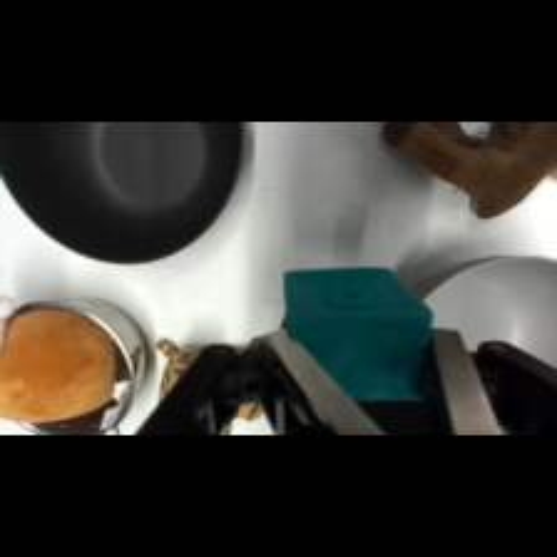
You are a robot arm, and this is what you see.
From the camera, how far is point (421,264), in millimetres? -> around 273 millimetres
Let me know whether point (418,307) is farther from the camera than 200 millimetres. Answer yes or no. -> no
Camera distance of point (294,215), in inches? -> around 10.6 inches
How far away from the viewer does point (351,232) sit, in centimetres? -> around 26.9 centimetres
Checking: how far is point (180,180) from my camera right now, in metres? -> around 0.263 metres
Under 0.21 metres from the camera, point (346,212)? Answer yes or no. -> no
